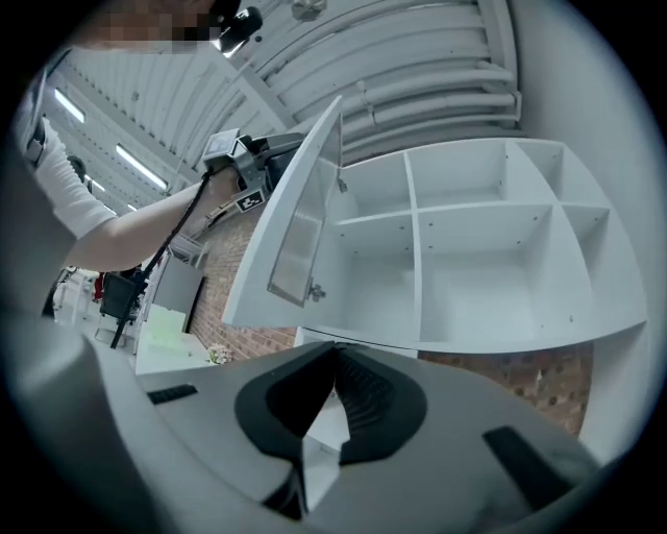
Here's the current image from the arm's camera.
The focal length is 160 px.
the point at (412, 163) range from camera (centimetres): 52.4
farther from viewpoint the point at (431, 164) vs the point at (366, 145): point at (366, 145)
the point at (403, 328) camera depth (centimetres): 48.5
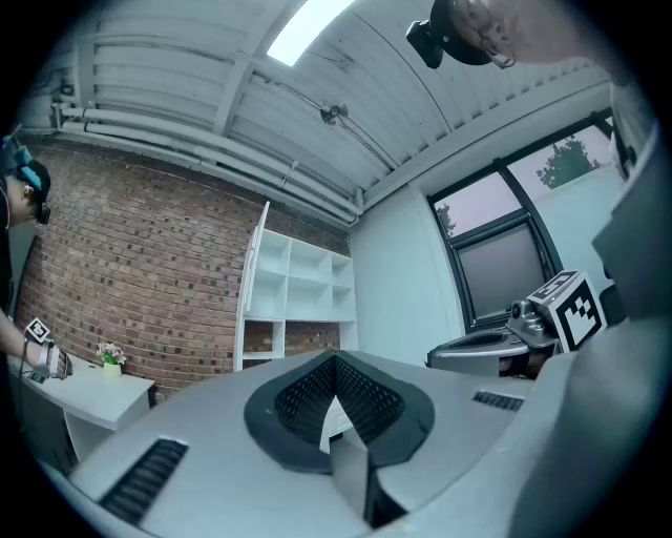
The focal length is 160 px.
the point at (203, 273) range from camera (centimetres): 100.7
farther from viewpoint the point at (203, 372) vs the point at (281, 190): point at (281, 190)
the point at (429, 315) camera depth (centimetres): 122.8
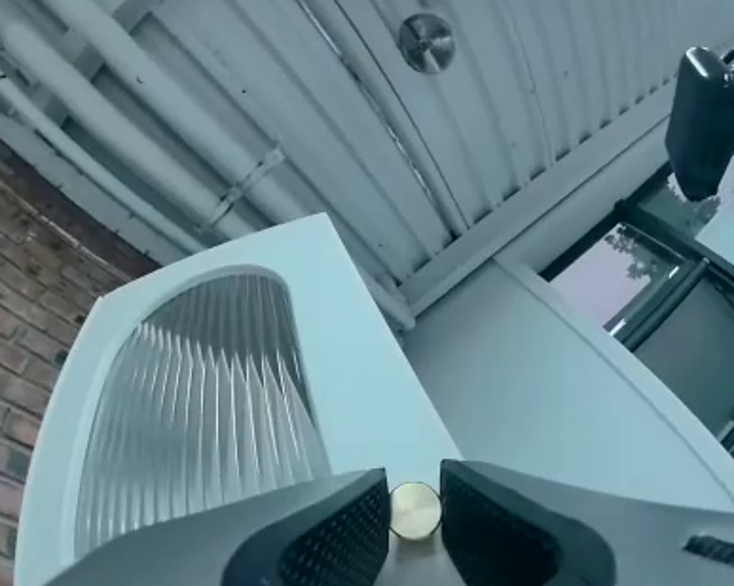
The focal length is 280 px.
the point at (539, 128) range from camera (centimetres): 140.6
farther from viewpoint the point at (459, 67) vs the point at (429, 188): point at (429, 188)
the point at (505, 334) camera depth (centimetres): 129.4
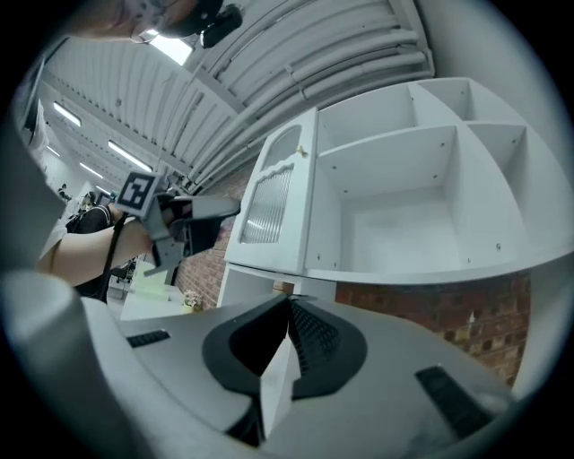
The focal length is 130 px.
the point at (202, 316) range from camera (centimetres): 6.3
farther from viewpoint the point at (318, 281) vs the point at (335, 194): point at (335, 194)
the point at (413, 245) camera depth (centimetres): 32.5
